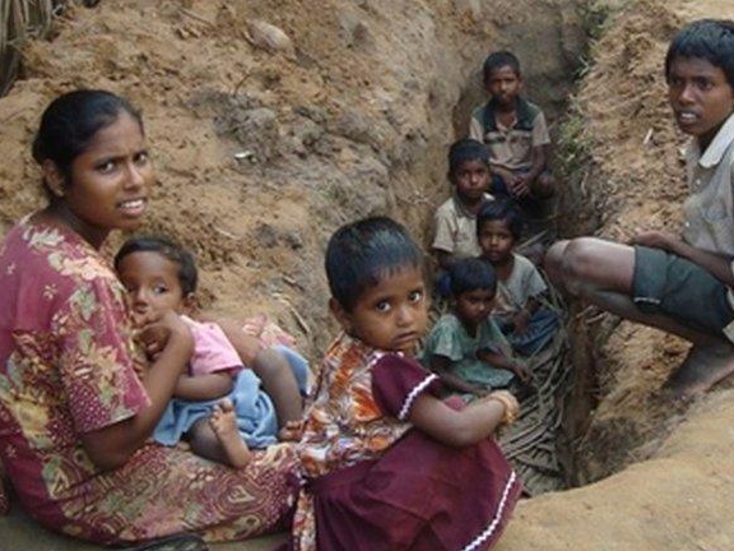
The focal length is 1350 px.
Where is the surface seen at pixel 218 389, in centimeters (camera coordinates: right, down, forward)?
(-41, 32, 374)

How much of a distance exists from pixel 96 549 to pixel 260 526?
426 millimetres

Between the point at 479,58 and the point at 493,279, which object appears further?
the point at 479,58

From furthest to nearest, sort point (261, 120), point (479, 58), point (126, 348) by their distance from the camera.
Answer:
point (479, 58)
point (261, 120)
point (126, 348)

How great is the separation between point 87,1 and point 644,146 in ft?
9.35

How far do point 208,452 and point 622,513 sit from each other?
113 cm

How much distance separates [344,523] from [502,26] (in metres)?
6.09

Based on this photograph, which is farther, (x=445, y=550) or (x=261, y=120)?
(x=261, y=120)

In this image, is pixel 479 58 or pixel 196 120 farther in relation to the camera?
pixel 479 58

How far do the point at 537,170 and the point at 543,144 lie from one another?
183 millimetres

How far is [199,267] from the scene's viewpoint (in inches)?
213

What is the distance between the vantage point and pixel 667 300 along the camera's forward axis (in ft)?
15.0

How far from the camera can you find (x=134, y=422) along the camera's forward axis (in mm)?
3275

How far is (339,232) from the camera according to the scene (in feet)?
11.1

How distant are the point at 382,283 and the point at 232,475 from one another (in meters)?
0.70

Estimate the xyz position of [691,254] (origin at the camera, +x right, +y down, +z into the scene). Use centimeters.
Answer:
(111, -7, 456)

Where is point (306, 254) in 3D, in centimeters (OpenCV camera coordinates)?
(-26, -9, 583)

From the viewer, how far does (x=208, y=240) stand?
5560 mm

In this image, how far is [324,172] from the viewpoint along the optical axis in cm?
644

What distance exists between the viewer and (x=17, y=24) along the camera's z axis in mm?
5956

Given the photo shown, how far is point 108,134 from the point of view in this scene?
3.27m

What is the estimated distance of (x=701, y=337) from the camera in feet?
15.2

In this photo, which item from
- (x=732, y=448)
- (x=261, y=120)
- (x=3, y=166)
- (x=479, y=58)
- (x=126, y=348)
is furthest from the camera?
(x=479, y=58)
